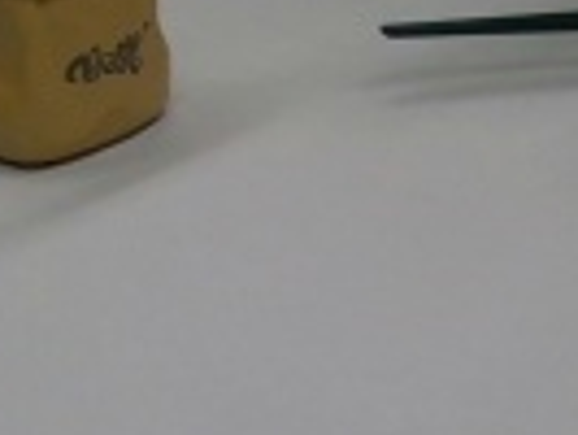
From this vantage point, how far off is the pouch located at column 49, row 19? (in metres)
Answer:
Approximately 0.312 m
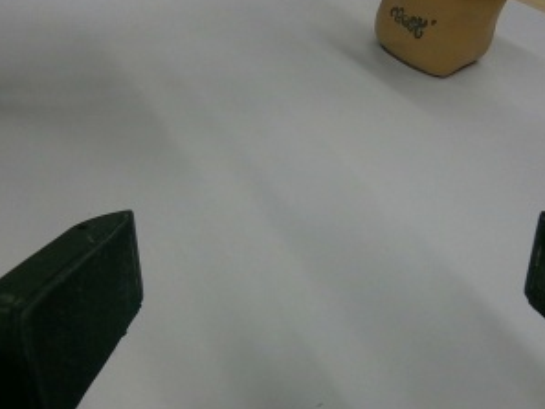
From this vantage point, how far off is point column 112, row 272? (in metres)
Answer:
Approximately 0.080 m
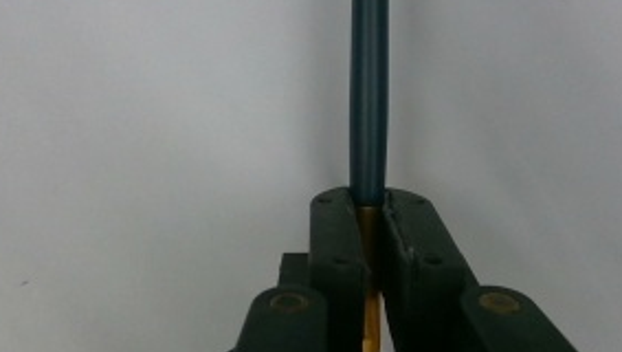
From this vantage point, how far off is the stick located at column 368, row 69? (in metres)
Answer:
Approximately 0.081 m
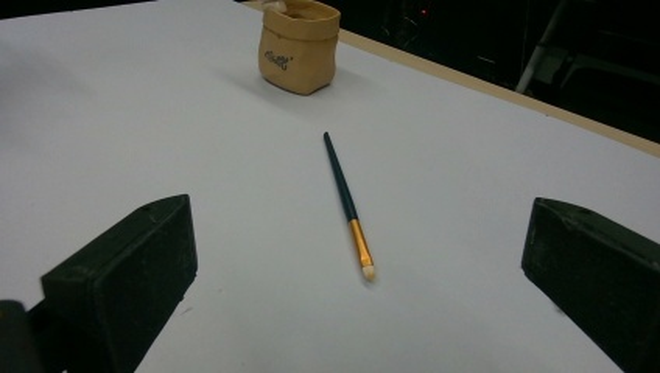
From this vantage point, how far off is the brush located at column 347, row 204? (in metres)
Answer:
Approximately 0.233 m
